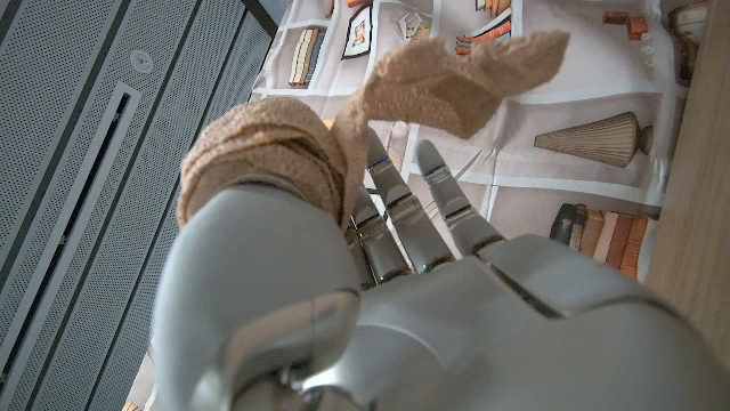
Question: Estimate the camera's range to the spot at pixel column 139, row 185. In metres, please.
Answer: 1.112 m

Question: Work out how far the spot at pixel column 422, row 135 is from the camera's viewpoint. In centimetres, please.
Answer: 49.4 cm

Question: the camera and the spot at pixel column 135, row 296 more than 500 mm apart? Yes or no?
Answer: yes

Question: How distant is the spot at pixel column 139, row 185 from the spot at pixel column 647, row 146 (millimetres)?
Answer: 1560 mm

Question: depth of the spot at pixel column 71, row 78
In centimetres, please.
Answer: 89.8 cm

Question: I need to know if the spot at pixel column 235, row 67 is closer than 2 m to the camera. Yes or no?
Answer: yes

